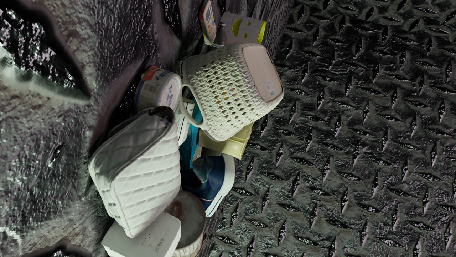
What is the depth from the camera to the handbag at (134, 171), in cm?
49.4
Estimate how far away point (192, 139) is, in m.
0.81
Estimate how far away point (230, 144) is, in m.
0.77
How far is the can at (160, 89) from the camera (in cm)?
51.5
